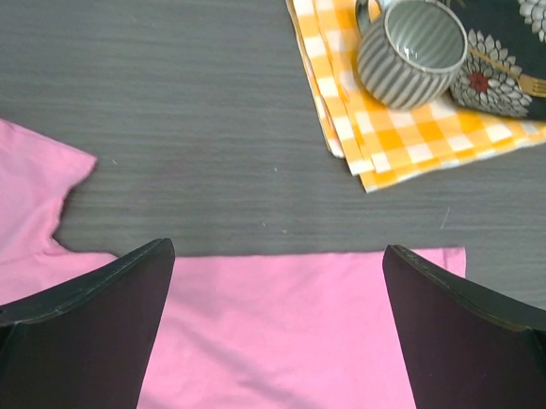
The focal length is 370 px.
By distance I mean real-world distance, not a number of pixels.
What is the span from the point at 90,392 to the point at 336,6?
0.442 meters

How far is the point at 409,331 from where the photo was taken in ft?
0.387

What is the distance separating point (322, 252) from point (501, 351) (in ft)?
0.964

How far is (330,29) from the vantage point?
413mm

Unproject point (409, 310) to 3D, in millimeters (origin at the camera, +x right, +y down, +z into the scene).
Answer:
(45, 35, 119)

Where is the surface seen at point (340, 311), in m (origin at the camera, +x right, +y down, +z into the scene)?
(0.065, 0.103, 0.351)

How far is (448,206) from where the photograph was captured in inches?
15.64

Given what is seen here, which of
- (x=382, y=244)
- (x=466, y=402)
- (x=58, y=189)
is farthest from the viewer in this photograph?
(x=382, y=244)

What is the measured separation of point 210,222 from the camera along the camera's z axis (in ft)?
1.156

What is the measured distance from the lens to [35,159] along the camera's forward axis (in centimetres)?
34.1

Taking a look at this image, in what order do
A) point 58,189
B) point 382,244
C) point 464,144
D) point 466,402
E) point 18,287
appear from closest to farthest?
1. point 466,402
2. point 18,287
3. point 58,189
4. point 382,244
5. point 464,144

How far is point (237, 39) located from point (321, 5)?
0.104 meters

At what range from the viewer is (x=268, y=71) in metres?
0.402

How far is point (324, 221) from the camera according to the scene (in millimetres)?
371

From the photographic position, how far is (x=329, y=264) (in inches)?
14.20

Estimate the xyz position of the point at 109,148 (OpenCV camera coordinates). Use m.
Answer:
(-0.156, -0.054, 0.355)

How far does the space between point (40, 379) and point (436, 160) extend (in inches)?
15.58

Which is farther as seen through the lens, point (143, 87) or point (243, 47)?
point (243, 47)

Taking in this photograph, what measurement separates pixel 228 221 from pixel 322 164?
11.5 cm

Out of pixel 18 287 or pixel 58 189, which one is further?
pixel 58 189

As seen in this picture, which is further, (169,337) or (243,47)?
(243,47)

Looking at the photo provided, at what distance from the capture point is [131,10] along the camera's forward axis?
0.393m

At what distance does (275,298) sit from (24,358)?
288 mm
